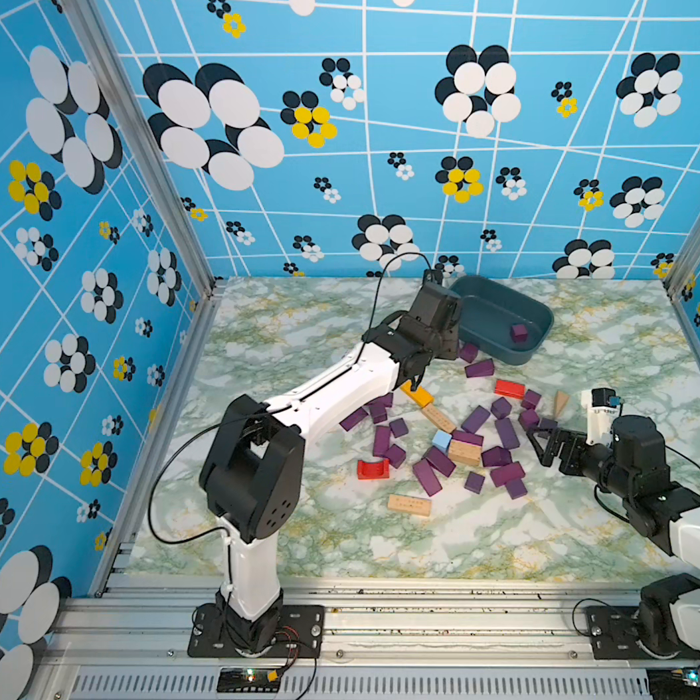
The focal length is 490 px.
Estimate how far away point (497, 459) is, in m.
0.91
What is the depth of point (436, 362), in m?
1.08
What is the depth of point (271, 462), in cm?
47.6
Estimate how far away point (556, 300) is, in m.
1.20
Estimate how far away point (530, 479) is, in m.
0.91
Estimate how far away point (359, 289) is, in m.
1.23
